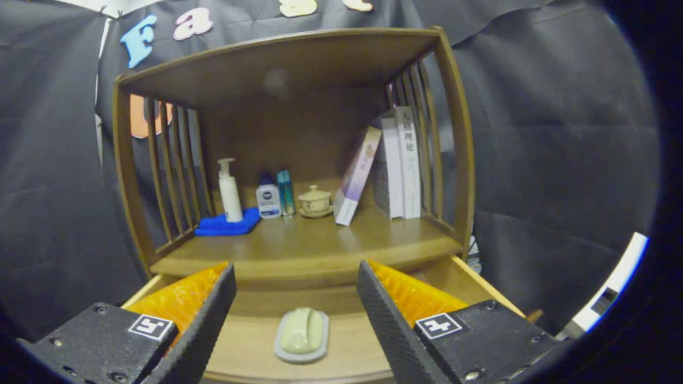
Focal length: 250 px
Seen from the camera, the grey-white dish at <301, 358> lies at a depth of 25.9 cm.
Relative to the camera, pixel <288, 1> is deeper than the blue cloth at <224, 227> by 41.9 cm.
Ranking the small blue-capped bottle at <268, 198> and the countertop at <306, 250> by depth, the farther comes out as the small blue-capped bottle.
Along the camera's viewing axis, the white pump bottle at <229, 188> is 57.7 cm out.
